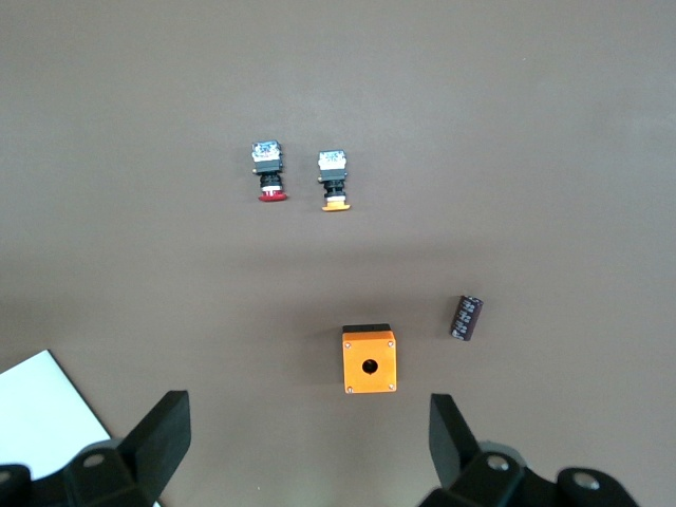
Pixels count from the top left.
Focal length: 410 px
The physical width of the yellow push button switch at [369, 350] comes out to 7.1 cm.
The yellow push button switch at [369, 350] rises 6.1 cm from the tabletop.
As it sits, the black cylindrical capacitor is 2.3 cm tall.
